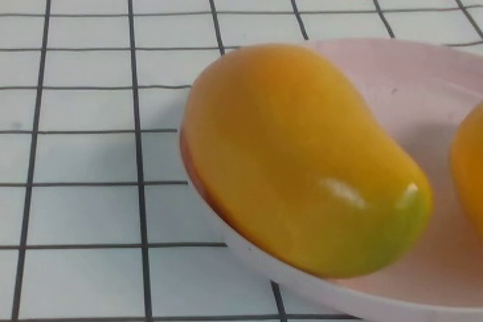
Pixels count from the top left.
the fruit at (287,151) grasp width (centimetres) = 6.2
